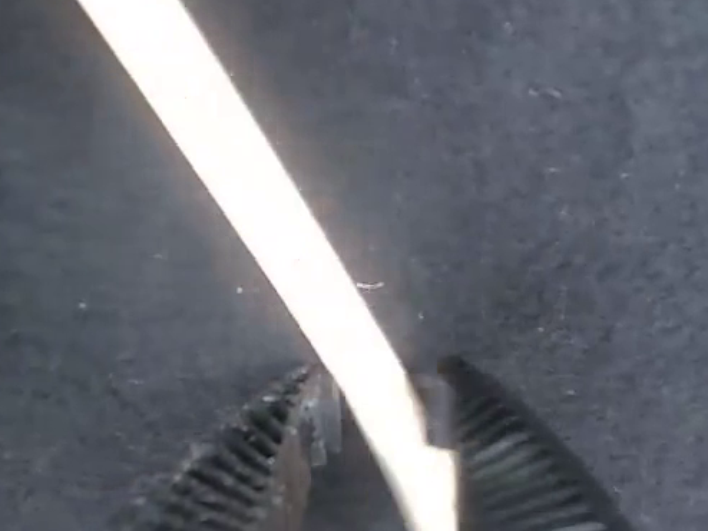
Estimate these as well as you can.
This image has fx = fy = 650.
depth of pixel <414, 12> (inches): 3.7
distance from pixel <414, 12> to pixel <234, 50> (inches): 1.1
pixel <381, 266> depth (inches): 4.4
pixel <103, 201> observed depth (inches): 4.3
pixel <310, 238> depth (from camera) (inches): 4.3
